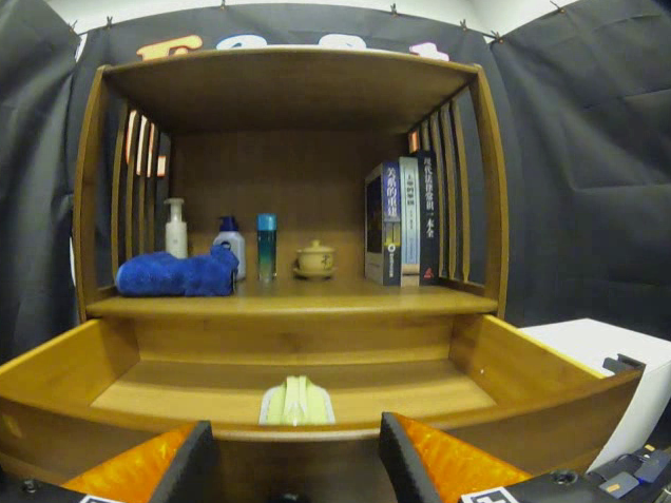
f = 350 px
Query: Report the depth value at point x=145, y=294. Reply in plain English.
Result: In this image, the depth of point x=145, y=294 is roughly 43.5 cm.
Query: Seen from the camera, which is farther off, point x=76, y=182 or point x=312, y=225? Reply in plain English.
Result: Out of point x=76, y=182 and point x=312, y=225, the one further from the camera is point x=312, y=225.
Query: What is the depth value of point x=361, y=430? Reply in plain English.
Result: Point x=361, y=430 has a depth from the camera of 14.3 cm.
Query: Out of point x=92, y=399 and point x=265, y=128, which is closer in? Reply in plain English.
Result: In the comparison between point x=92, y=399 and point x=265, y=128, the closer to the camera is point x=92, y=399.
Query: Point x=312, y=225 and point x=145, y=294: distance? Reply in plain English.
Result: Measured point to point, point x=312, y=225 and point x=145, y=294 are 41.4 cm apart.
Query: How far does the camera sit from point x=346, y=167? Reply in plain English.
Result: The z-distance from the camera to point x=346, y=167 is 76.7 cm.
